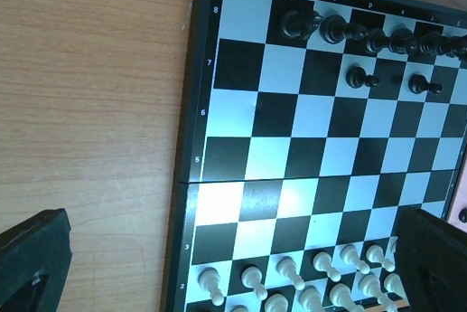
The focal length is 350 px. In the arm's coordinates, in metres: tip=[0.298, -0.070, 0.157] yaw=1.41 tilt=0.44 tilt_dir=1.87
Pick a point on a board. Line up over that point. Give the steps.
Board: pixel (299, 165)
Going straight down, the gripper lands at: (145, 106)
Gap right in the picture ≈ 0.107 m
Gap up in the picture ≈ -0.052 m
Picture right, in the arm's axes = (cos(yaw), sin(yaw)) = (cos(1.41), sin(1.41)) = (0.160, 0.987)
Picture up, in the arm's axes = (-sin(yaw), cos(yaw)) = (-0.987, 0.160)
Move = gap right × picture right + gap up × picture up = 0.107 × (0.160, 0.987) + (-0.052) × (-0.987, 0.160) = (0.068, 0.097) m
Goal = tip + move = (0.298, -0.070) + (0.068, 0.097) = (0.366, 0.027) m
Distance to move = √(0.068² + 0.097²) = 0.118 m
Already lined up (within 0.02 m)? 0.118 ≥ 0.02, so no
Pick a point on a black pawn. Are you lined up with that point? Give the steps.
Black pawn: pixel (357, 79)
Going straight down, the gripper lands at: (145, 106)
Gap right in the picture ≈ 0.147 m
Gap up in the picture ≈ 0.012 m
Picture right, in the arm's axes = (cos(yaw), sin(yaw)) = (cos(1.41), sin(1.41)) = (0.160, 0.987)
Picture up, in the arm's axes = (-sin(yaw), cos(yaw)) = (-0.987, 0.160)
Move = gap right × picture right + gap up × picture up = 0.147 × (0.160, 0.987) + 0.012 × (-0.987, 0.160) = (0.012, 0.147) m
Goal = tip + move = (0.298, -0.070) + (0.012, 0.147) = (0.310, 0.077) m
Distance to move = √(0.012² + 0.147²) = 0.147 m
Lined up (within 0.02 m)? 0.147 ≥ 0.02, so no
